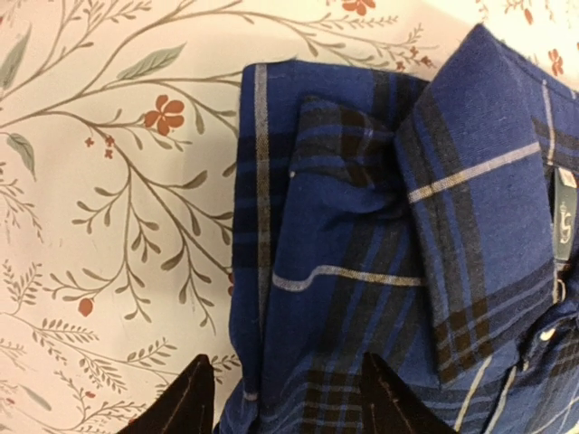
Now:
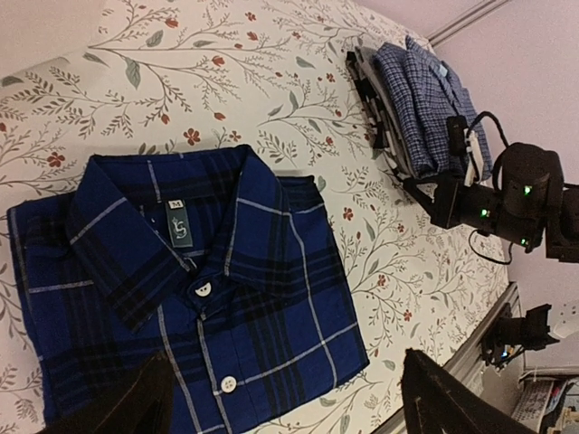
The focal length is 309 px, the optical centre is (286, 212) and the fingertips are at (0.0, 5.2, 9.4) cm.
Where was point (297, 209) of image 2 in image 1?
out of view
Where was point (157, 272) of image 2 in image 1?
[524, 298]
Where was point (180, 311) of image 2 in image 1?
[507, 355]
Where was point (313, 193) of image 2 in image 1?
out of view
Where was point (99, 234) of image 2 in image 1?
[478, 201]
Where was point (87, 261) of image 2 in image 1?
[433, 249]
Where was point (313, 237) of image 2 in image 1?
out of view
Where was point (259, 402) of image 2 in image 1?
out of view
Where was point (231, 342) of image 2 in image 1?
[526, 401]
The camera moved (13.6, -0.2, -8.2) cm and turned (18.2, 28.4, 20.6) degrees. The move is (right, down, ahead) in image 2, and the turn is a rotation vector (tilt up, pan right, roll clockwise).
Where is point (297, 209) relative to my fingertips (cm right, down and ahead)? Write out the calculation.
In image 1: out of view, so can't triangulate
Estimated depth ~ 28.6 cm
Right of the camera = (x - centre x) * depth / focal length = (297 - 286) * 28.6 / 309 = 1.0 cm
Down from the camera = (y - centre y) * depth / focal length = (209 - 212) * 28.6 / 309 = -0.3 cm
Offset = (right, down, depth) - fingertips = (1.0, -0.3, 28.6) - (0.0, 5.2, 9.4) = (1.0, -5.5, 19.2) cm
If I closed now, would that point be between the fingertips? no
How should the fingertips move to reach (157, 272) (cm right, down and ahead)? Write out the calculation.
In image 1: (524, 298)
Lens distortion: too large to triangulate
Estimated depth ~ 19.2 cm
Right of the camera ~ -8.6 cm
Down from the camera ~ 4.0 cm
Offset = (right, down, depth) - fingertips = (-8.6, 4.0, 19.2) - (0.0, 5.2, 9.4) = (-8.6, -1.2, 9.8) cm
If I closed now, would that point be between the fingertips? no
